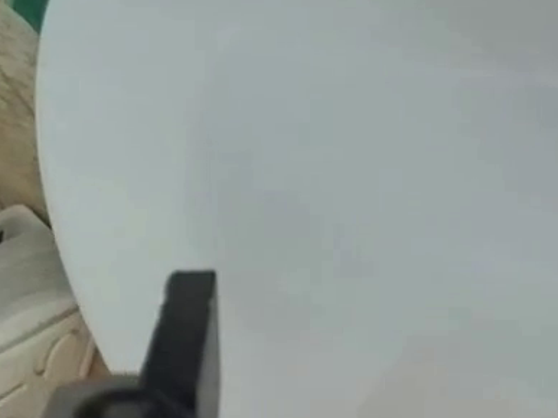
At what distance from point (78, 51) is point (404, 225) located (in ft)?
0.263

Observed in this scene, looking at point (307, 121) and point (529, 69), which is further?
point (307, 121)

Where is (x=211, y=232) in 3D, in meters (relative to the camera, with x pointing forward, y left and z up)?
(0.235, 0.015, -0.005)

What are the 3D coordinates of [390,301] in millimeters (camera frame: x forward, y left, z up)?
(209, -22, -18)

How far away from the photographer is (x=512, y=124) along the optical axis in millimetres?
170

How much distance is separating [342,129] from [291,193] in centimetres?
2.2

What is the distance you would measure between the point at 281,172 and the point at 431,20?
5.3cm

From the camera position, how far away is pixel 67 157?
0.243 metres

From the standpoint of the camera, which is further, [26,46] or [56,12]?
[26,46]

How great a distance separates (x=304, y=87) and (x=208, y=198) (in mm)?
43

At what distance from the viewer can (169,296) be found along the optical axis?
0.149m

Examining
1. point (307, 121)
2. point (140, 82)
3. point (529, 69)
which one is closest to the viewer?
point (529, 69)

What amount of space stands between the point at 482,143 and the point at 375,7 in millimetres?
29

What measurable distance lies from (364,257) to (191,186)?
0.149 feet

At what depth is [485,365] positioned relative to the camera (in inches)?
7.76

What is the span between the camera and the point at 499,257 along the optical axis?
0.184 meters

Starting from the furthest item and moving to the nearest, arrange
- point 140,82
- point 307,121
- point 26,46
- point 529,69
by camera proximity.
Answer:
point 26,46, point 140,82, point 307,121, point 529,69

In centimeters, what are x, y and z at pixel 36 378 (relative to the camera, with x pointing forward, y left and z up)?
(28.9, 6.6, -4.6)

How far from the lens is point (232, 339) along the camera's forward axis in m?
0.243

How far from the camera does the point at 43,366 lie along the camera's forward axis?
0.946 feet

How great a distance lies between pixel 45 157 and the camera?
0.246 m

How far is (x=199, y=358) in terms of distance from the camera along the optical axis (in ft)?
0.433

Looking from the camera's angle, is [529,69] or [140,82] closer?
[529,69]
